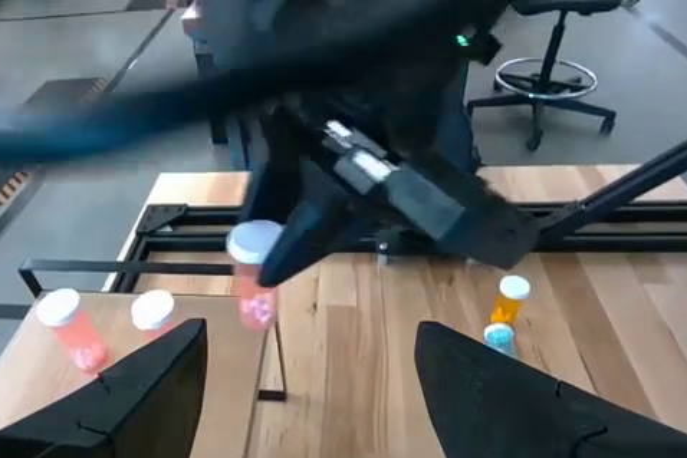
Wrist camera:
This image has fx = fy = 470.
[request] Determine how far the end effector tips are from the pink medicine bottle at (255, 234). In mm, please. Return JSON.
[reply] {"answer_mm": 189}
